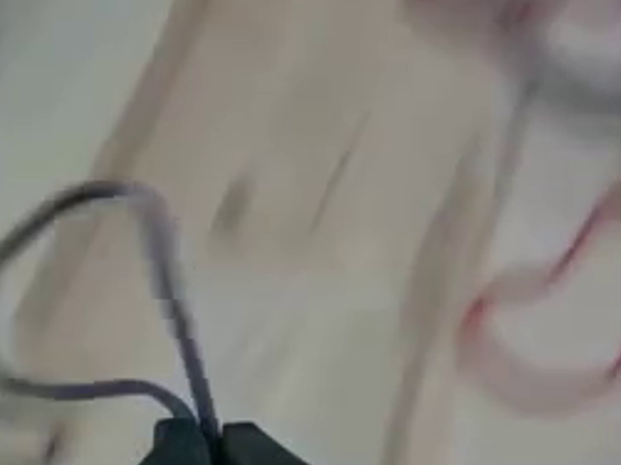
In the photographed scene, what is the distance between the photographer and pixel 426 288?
266 mm

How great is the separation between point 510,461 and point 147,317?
113mm

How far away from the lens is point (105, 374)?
0.23m

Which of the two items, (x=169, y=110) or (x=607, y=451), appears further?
(x=169, y=110)

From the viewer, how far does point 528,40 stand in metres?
0.33

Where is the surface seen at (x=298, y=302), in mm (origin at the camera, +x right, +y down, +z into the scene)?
(-5, 22, 252)

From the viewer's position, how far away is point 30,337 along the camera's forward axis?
22.5 cm

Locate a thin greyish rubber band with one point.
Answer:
(82, 258)

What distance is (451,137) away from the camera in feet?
0.98

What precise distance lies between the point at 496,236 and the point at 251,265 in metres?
0.08

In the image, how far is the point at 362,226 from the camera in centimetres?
27.2

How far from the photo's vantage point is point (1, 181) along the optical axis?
24.9 cm

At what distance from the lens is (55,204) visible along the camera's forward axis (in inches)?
9.84

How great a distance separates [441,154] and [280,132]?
5.6 centimetres

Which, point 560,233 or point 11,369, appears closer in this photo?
point 11,369

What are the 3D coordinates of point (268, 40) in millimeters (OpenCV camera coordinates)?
(-17, -70, 305)

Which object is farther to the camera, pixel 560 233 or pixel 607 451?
pixel 560 233

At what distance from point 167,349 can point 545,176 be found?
0.15 meters
